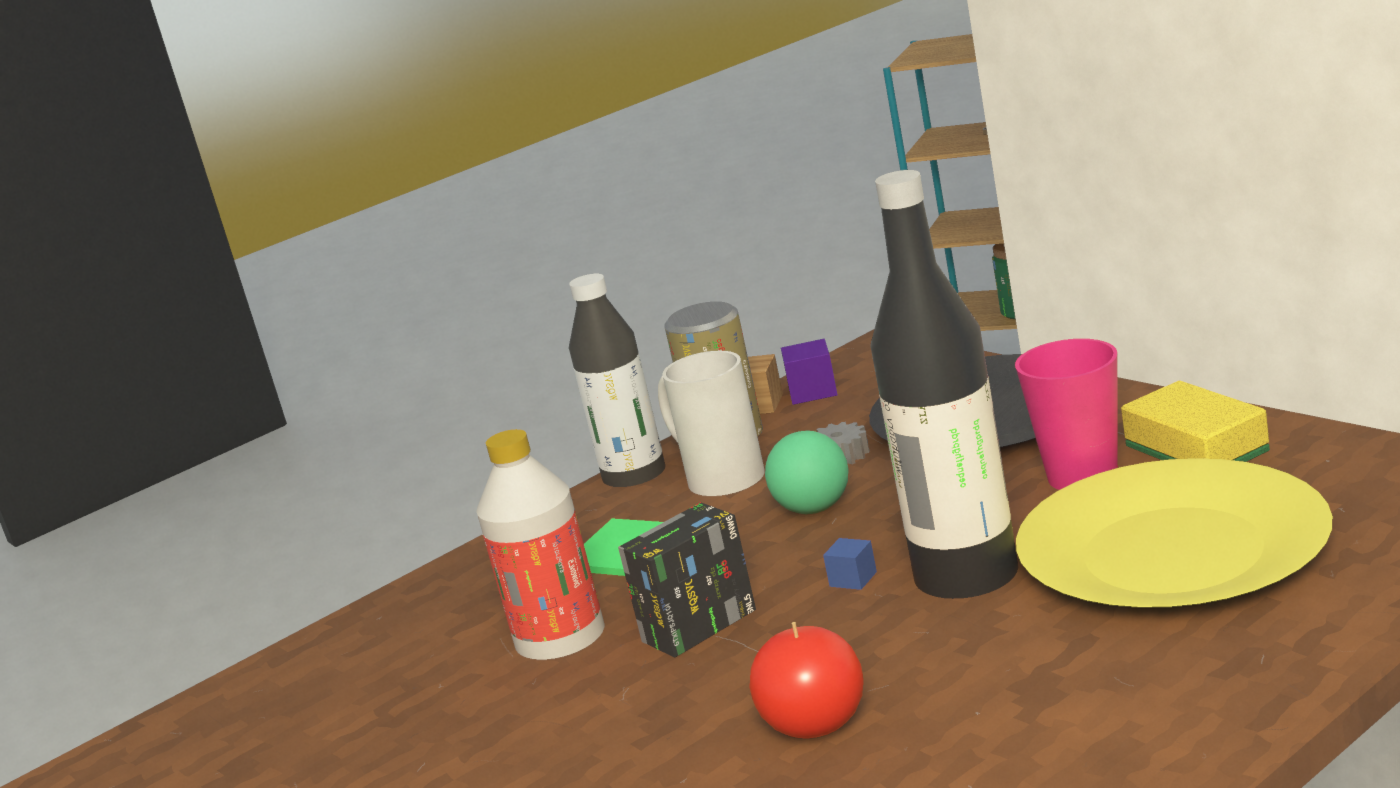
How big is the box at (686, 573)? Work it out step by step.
Real span ≈ 9.0 cm
Endpoints: (672, 517), (703, 639)
Apparent span = √((703 - 672)² + (639 - 517)²) = 126 px
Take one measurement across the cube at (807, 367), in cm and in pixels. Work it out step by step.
Real span ≈ 5.3 cm
Endpoints: (803, 343), (814, 399)
Apparent span = √((814 - 803)² + (399 - 343)²) = 57 px
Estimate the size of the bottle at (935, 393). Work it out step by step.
Real span ≈ 30.7 cm
Endpoints: (895, 172), (972, 596)
Apparent span = √((972 - 895)² + (596 - 172)²) = 431 px
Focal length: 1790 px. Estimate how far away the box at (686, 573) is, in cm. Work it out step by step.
Distance = focal length · real span / apparent span = 1790 · 9.0 / 126 = 127.9 cm
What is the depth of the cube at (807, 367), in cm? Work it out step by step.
Distance = focal length · real span / apparent span = 1790 · 5.3 / 57 = 166.4 cm
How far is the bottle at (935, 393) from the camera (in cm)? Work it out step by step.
Distance = focal length · real span / apparent span = 1790 · 30.7 / 431 = 127.5 cm
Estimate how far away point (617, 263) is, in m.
4.921
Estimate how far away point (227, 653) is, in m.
3.224
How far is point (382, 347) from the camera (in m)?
4.670
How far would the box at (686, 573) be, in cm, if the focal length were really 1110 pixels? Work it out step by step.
Distance = focal length · real span / apparent span = 1110 · 9.0 / 126 = 79.3 cm
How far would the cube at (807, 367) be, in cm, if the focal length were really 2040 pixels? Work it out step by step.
Distance = focal length · real span / apparent span = 2040 · 5.3 / 57 = 189.7 cm
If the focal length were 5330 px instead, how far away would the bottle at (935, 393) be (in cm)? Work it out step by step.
Distance = focal length · real span / apparent span = 5330 · 30.7 / 431 = 379.7 cm
